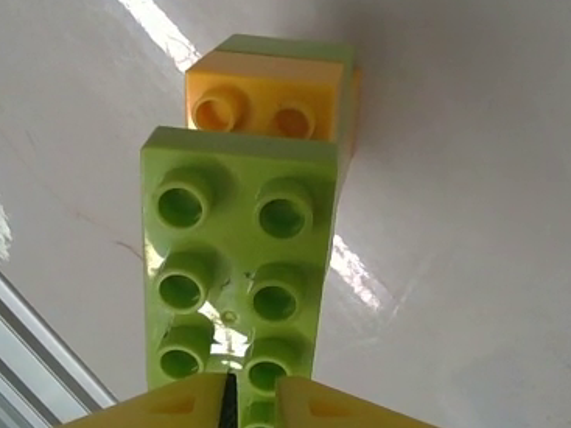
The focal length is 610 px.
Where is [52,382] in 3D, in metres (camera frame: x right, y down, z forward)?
(-0.115, 0.083, 0.297)

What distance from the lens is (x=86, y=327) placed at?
0.898 ft

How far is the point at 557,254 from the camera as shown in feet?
0.686

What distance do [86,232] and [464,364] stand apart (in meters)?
0.158

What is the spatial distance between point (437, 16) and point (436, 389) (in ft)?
0.469

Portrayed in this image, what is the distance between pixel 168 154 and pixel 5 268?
20.3 centimetres

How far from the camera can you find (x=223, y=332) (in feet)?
0.374

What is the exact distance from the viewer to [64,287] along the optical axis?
10.46 inches

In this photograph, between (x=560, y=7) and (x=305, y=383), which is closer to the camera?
(x=305, y=383)

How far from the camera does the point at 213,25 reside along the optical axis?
0.197m

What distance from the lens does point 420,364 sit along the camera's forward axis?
24.2 cm

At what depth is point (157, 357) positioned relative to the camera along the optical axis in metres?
0.112

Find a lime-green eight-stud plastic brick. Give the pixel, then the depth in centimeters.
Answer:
(237, 260), 10.7 centimeters

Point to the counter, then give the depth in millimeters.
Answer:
[528,42], 180 millimeters

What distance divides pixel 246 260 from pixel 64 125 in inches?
5.89

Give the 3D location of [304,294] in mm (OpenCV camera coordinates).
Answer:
(3, 14, 107)

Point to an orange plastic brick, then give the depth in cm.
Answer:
(262, 97), 12.1 cm

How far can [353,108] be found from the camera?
175 millimetres

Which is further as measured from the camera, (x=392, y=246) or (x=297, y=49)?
(x=392, y=246)

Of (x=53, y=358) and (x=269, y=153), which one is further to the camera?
(x=53, y=358)
